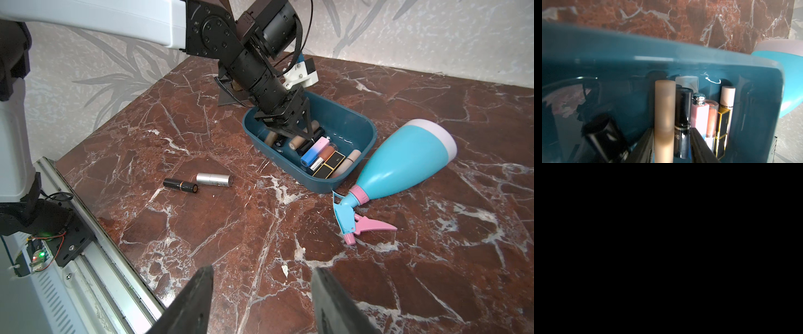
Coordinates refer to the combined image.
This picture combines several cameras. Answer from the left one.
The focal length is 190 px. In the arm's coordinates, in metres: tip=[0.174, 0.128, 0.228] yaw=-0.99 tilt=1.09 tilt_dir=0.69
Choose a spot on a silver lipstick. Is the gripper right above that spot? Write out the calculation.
Silver lipstick: at (214, 179)
Spot straight below the gripper: (291, 298)
Error right in the picture ≈ -0.142 m
Error up in the picture ≈ 0.195 m
Picture right, in the arm's axes = (cos(yaw), sin(yaw)) = (cos(-0.99), sin(-0.99)) = (0.549, -0.836)
Picture up, in the arm's axes = (-sin(yaw), cos(yaw)) = (0.836, 0.549)
Move = error right · picture right + error up · picture up = -0.142 · (0.549, -0.836) + 0.195 · (0.836, 0.549) = (0.085, 0.226) m
Target = tip + move = (0.174, 0.128) + (0.085, 0.226) = (0.259, 0.354) m
Distance to move = √(0.085² + 0.226²) = 0.241 m
Lined up (within 0.02 m)? 0.241 ≥ 0.02, so no
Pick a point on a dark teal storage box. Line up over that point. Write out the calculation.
Dark teal storage box: at (327, 182)
Spot straight below the gripper: (291, 298)
Error right in the picture ≈ 0.071 m
Error up in the picture ≈ 0.140 m
Picture right, in the arm's axes = (cos(yaw), sin(yaw)) = (cos(-0.99), sin(-0.99)) = (0.549, -0.836)
Picture up, in the arm's axes = (-sin(yaw), cos(yaw)) = (0.836, 0.549)
Move = error right · picture right + error up · picture up = 0.071 · (0.549, -0.836) + 0.140 · (0.836, 0.549) = (0.156, 0.018) m
Target = tip + move = (0.174, 0.128) + (0.156, 0.018) = (0.330, 0.146) m
Distance to move = √(0.156² + 0.018²) = 0.157 m
Already lined up (within 0.02 m)? 0.157 ≥ 0.02, so no
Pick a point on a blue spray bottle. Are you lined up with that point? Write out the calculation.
Blue spray bottle: at (404, 165)
Spot straight below the gripper: (291, 298)
Error right in the picture ≈ 0.185 m
Error up in the picture ≈ 0.155 m
Picture right, in the arm's axes = (cos(yaw), sin(yaw)) = (cos(-0.99), sin(-0.99)) = (0.549, -0.836)
Picture up, in the arm's axes = (-sin(yaw), cos(yaw)) = (0.836, 0.549)
Move = error right · picture right + error up · picture up = 0.185 · (0.549, -0.836) + 0.155 · (0.836, 0.549) = (0.231, -0.070) m
Target = tip + move = (0.174, 0.128) + (0.231, -0.070) = (0.405, 0.058) m
Distance to move = √(0.231² + (-0.070)²) = 0.241 m
Lined up (within 0.02 m)? 0.241 ≥ 0.02, so no
